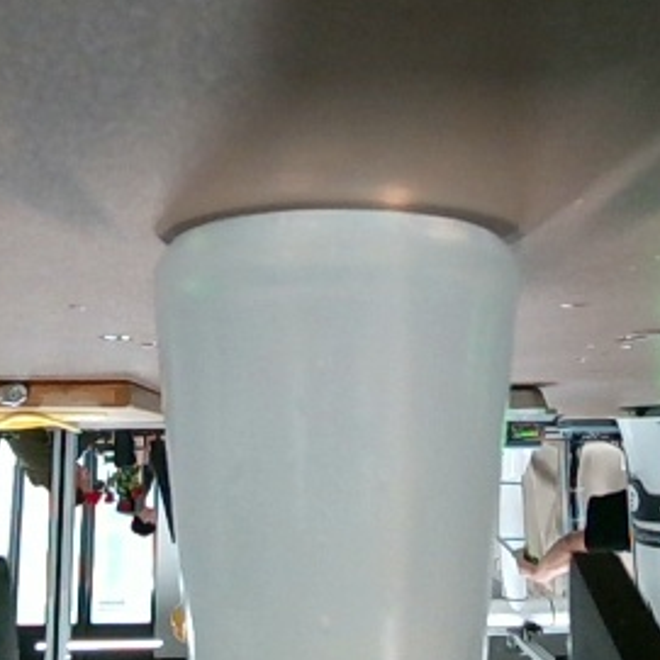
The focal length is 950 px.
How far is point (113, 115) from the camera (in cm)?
11.3
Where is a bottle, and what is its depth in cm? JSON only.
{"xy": [332, 485], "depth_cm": 15.8}
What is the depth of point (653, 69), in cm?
10.1
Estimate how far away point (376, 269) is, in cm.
15.8
